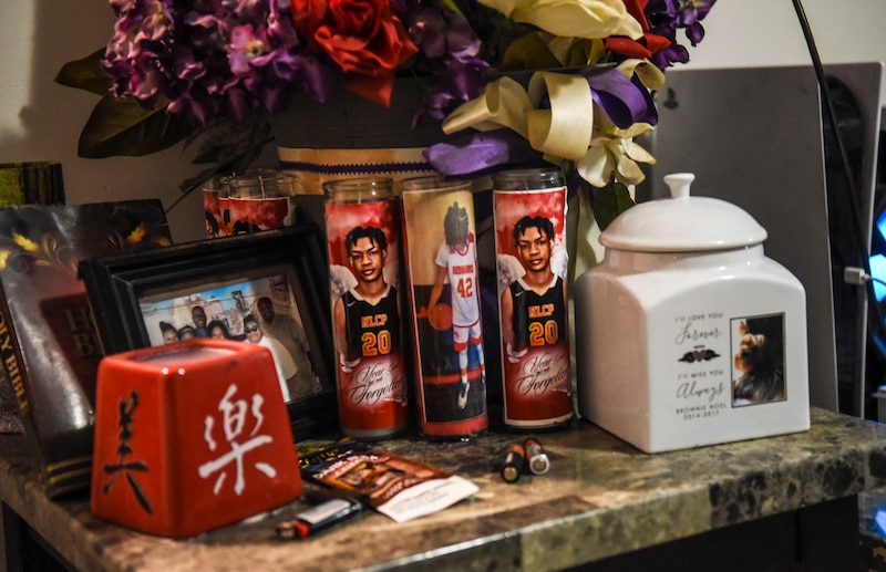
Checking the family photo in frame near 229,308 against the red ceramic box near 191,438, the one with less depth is the red ceramic box.
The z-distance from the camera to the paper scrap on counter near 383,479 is 1.2m.
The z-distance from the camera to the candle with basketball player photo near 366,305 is 1.3m.
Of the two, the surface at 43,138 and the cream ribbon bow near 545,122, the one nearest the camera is the cream ribbon bow near 545,122.
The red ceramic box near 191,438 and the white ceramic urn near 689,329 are 0.4m apart.
